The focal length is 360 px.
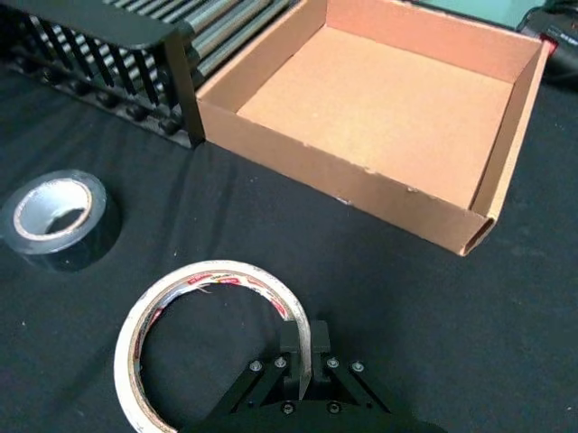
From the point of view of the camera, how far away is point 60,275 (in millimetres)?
206

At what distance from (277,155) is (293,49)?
14.7 cm

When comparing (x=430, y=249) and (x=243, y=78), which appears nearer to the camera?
(x=430, y=249)

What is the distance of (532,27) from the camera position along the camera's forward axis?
11.42 inches

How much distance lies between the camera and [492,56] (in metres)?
0.30

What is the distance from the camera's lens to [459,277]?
20.7 cm

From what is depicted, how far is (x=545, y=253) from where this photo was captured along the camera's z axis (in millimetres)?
217

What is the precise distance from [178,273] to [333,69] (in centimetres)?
23.3

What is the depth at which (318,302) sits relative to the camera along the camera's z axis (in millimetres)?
198

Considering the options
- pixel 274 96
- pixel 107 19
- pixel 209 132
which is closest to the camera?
pixel 107 19

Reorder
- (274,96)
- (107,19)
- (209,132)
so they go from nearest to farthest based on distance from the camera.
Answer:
(107,19), (209,132), (274,96)

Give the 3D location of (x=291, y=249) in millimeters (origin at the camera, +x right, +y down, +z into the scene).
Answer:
(0, 17, 216)

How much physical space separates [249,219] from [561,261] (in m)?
0.19

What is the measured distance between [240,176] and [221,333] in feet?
0.36

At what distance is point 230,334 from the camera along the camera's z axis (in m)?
0.19

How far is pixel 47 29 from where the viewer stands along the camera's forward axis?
252 millimetres

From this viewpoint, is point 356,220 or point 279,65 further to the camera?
point 279,65

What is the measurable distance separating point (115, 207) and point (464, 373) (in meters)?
0.22

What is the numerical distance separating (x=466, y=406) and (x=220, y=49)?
266 millimetres

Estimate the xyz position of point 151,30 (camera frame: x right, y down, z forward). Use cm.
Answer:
(-7.7, -10.5, 19.3)

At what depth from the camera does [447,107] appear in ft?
0.95

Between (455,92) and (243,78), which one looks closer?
(243,78)

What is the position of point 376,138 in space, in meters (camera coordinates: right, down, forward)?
(0.064, -0.064, 0.270)
